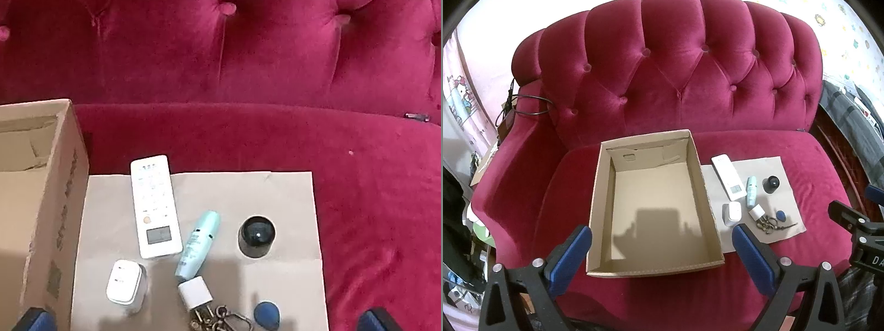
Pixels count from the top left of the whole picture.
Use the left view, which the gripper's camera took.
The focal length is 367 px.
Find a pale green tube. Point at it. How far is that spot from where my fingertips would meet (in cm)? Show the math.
Where the fingertips would meet: at (213, 305), depth ≈ 12.9 cm
Pale green tube: at (198, 244), depth ≈ 39.9 cm
Ahead = object depth - fingertip depth = 39.9 - 12.9 = 27.0 cm
Right of the fingertips ≈ -1.4 cm
Down from the fingertips ≈ 0.6 cm
Distance = √(ahead² + right² + down²) = √(27.0² + (-1.4)² + 0.6²) = 27.0 cm
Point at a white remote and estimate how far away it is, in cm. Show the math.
Pixel: (156, 207)
Edge pixels: (134, 210), (175, 203)
Size in pixels = √((175 - 134)² + (210 - 203)²) = 42 px
Physical size ≈ 4.9 cm
Depth = focal length × physical size / size in pixels = 367 × 4.9 / 42 = 42.8 cm
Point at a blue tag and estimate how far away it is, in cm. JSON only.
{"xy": [267, 316], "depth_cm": 37.8}
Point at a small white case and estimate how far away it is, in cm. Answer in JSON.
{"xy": [123, 282], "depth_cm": 34.6}
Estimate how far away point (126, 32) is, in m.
0.485
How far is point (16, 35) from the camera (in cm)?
48.3
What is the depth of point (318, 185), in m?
0.471
